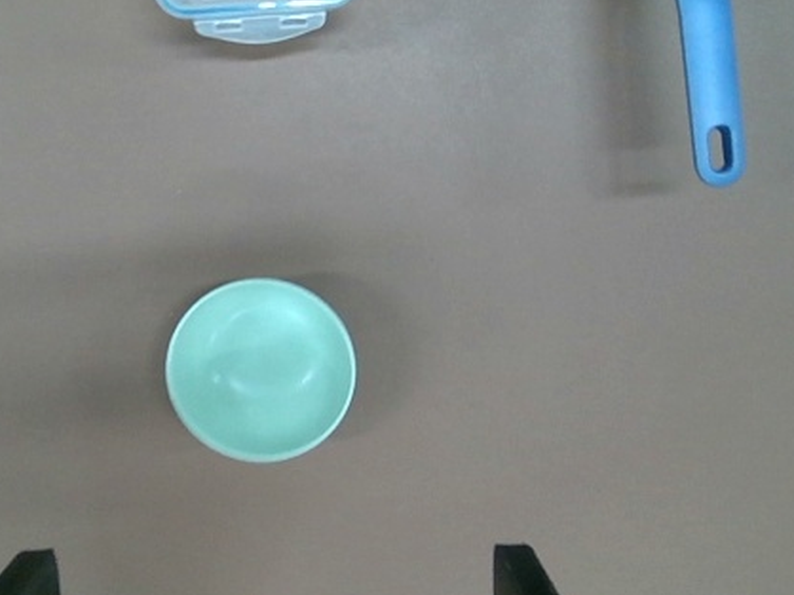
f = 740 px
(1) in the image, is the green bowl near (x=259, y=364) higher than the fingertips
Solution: yes
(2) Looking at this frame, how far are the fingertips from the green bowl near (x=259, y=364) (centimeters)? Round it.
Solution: 40 centimeters
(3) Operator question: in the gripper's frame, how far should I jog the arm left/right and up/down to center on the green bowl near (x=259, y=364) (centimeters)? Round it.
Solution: left by 4 centimeters, then down by 4 centimeters
